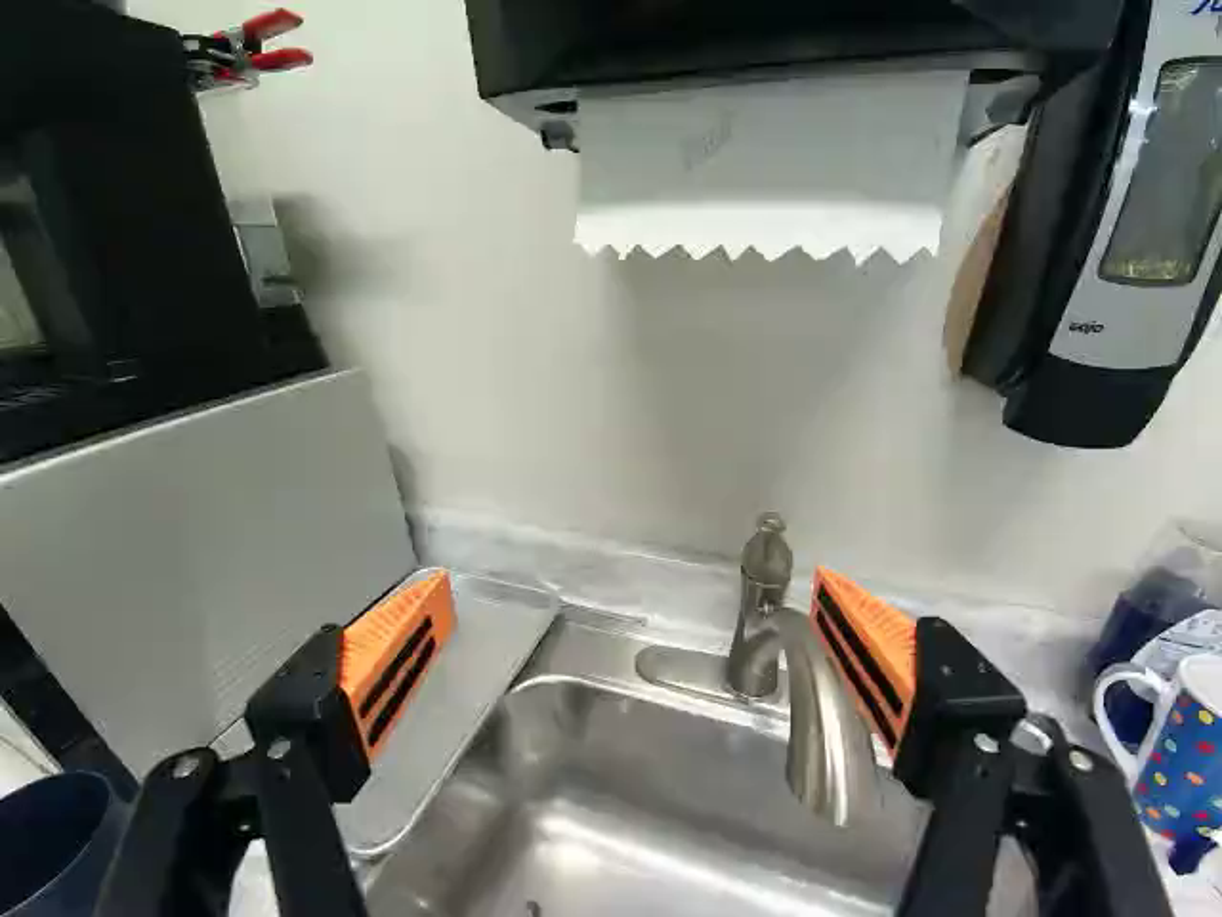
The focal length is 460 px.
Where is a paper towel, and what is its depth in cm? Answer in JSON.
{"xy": [764, 161], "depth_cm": 24.2}
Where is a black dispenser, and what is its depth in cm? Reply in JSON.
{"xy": [764, 39], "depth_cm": 20.0}
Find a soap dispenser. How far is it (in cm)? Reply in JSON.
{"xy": [1112, 287], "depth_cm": 29.0}
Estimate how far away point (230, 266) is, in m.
0.418
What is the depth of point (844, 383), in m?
0.454
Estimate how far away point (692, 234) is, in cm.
26.6
